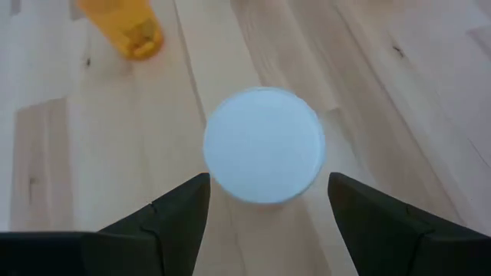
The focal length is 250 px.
1. For this image, determine the depth of the white cap. Tell me briefly.
Maybe 8.8 cm.
2. What's the minimum gripper opening that fits around the white cap? Tell me briefly.
4.3 cm or so.
